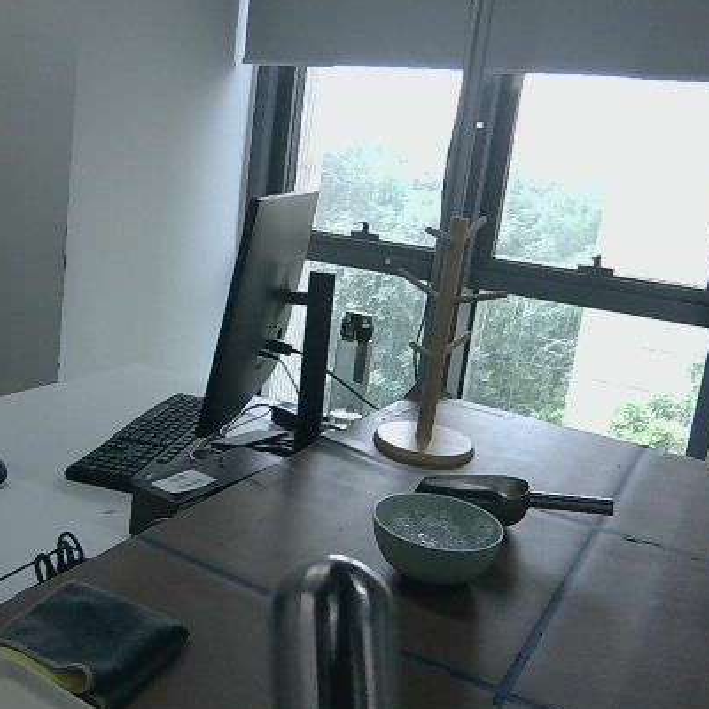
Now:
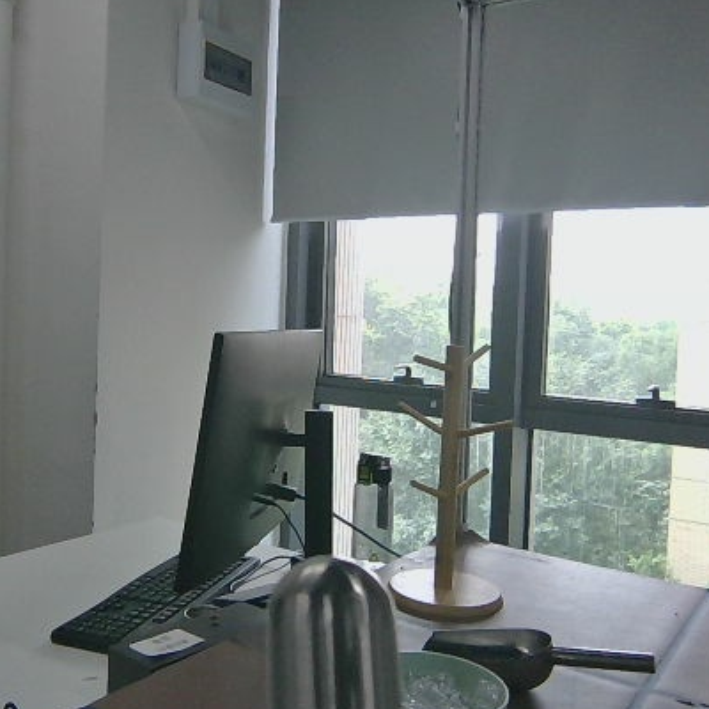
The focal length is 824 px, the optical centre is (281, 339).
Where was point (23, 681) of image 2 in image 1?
[53, 514]
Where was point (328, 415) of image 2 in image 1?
[331, 277]
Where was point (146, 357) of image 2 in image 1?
[113, 201]
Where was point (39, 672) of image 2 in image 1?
[64, 506]
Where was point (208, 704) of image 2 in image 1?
[242, 534]
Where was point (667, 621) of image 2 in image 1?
[611, 472]
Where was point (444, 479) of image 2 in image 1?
[434, 341]
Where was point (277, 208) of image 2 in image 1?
[250, 47]
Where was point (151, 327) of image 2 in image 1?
[119, 171]
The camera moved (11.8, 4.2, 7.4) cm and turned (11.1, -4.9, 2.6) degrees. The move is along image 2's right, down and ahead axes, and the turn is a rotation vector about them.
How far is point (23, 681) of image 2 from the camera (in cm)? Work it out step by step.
In image 1: (53, 514)
Lens distortion: small
Without the rotation = (53, 514) rotated by (-11.1, 4.9, -2.6) degrees = (128, 694)
Shift in x = 128 − 23 = 105 px
Pixels from centre = 128 − 281 = -153 px
Depth = (focal length × move right − pixels from centre × move ahead) / shift = (824 × 11.8 − (-153) × 7.4) / 105 = (9723.2 − (-1132.2)) / 105 = 10855.4 / 105 = 103.4 cm
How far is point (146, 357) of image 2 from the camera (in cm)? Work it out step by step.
In image 1: (113, 201)
Lens distortion: small
Without the rotation = (113, 201) rotated by (-11.1, 4.9, -2.6) degrees = (185, 369)
Shift in x = 185 − 146 = 39 px
Pixels from centre = 185 − 281 = -96 px
Depth = (focal length × move right − pixels from centre × move ahead) / shift = (824 × 11.8 − (-96) × 7.4) / 39 = (9723.2 − (-710.4)) / 39 = 10433.6 / 39 = 267.5 cm
